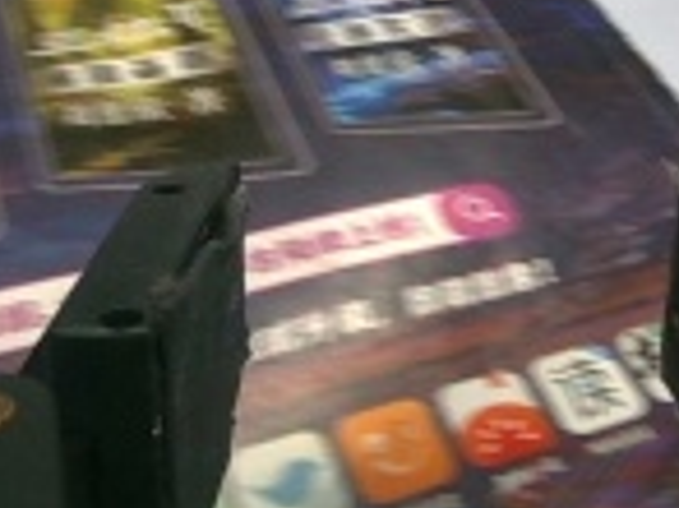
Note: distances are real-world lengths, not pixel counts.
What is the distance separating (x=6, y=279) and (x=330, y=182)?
2.04 inches

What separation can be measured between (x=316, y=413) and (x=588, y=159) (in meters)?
0.070

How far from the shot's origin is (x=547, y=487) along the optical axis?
133 mm

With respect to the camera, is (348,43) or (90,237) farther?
(348,43)

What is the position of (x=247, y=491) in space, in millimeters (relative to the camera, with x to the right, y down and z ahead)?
(-11, 29, 127)

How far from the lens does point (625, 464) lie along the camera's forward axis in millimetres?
137

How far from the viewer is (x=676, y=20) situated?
0.215m

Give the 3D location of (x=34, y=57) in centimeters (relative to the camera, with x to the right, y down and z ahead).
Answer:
(-5.2, -3.4, 17.1)

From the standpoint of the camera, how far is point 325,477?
0.130 m

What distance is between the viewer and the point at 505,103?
0.589 feet

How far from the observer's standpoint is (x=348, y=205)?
0.160 m

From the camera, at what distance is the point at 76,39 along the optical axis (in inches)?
6.90

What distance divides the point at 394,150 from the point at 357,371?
0.045 metres

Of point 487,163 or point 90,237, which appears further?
point 487,163

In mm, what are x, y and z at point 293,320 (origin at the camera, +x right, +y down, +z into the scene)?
(-7, 9, 145)

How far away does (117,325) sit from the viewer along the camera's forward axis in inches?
3.01

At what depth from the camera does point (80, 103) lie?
166 mm

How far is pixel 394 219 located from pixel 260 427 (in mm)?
43

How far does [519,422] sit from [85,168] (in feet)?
0.251
